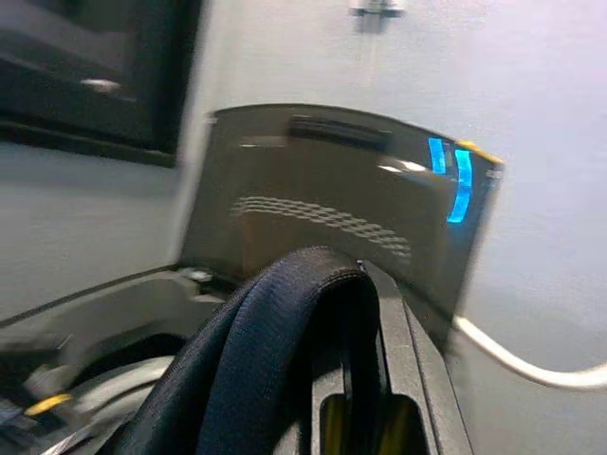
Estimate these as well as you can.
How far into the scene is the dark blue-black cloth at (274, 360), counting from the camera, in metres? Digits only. 0.062
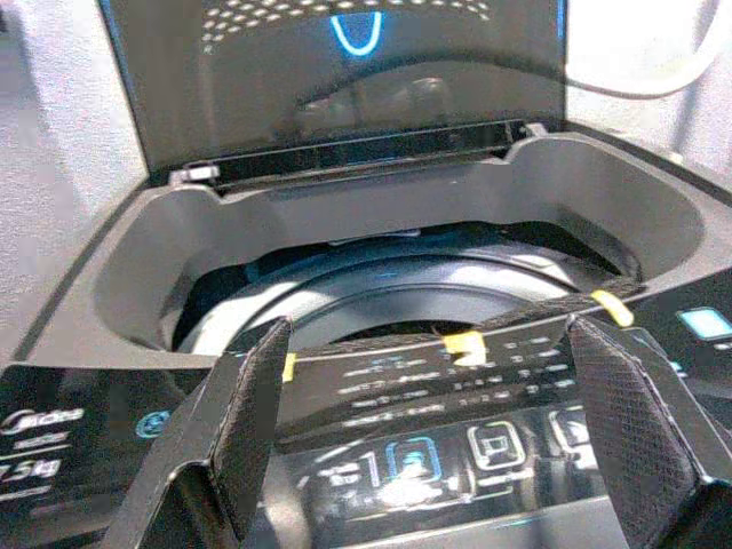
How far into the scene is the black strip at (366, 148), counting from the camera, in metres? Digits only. 0.456
